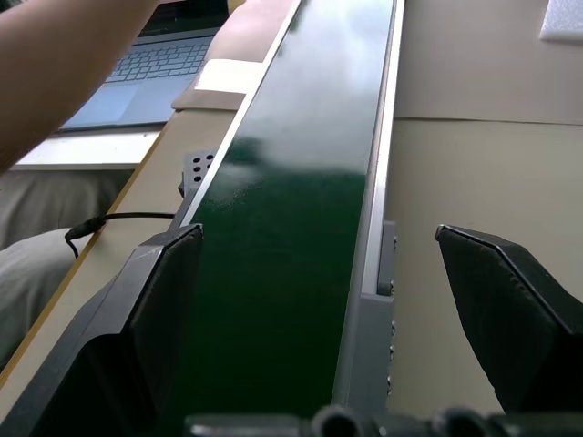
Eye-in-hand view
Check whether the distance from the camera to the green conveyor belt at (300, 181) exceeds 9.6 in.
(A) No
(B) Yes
(A)
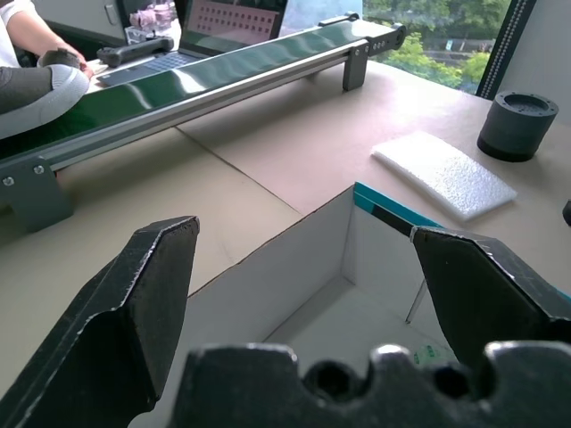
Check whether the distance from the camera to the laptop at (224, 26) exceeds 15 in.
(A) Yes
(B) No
(A)
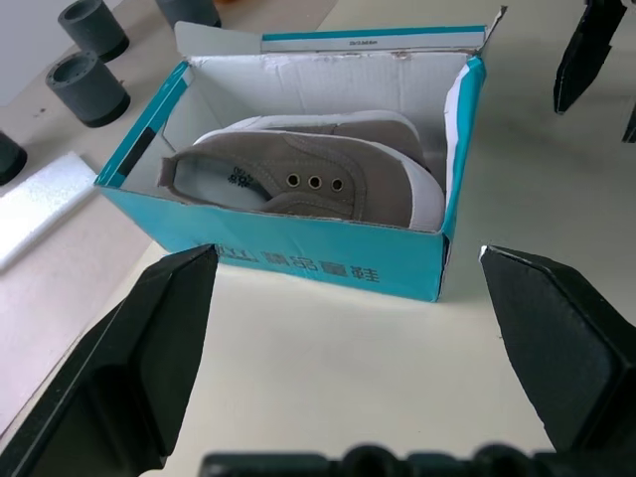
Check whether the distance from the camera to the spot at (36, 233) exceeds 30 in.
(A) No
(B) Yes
(A)
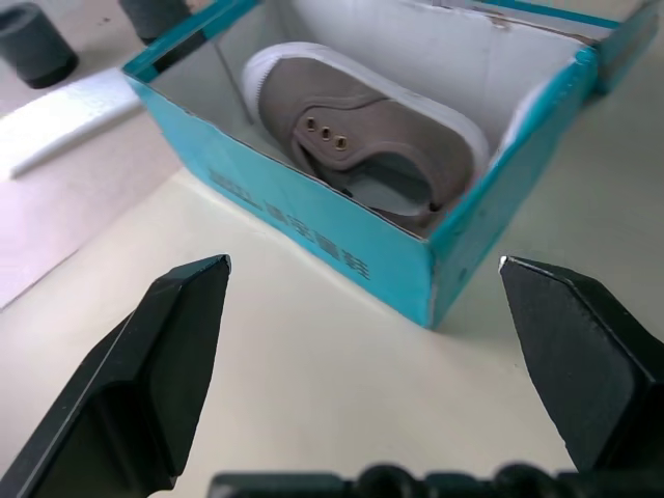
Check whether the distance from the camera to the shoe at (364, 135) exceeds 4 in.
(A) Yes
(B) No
(A)
